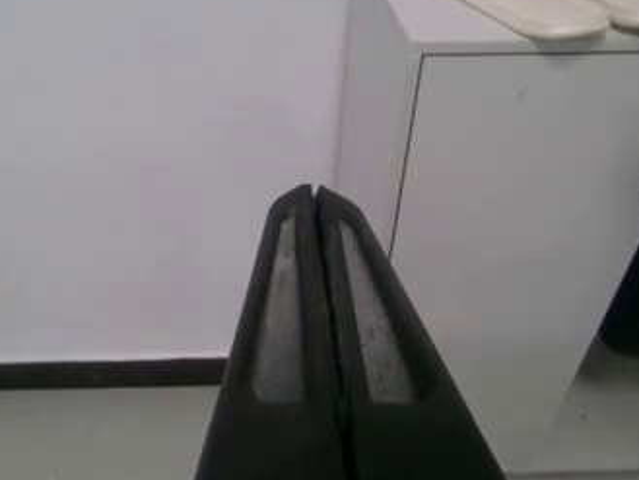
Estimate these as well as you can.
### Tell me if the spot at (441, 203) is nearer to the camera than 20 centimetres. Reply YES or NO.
NO

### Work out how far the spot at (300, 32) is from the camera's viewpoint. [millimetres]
613

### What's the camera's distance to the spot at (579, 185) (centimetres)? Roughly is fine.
48

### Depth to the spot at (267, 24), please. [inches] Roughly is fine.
24

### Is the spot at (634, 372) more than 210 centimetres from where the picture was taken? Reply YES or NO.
NO

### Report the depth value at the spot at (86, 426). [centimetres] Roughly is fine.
85

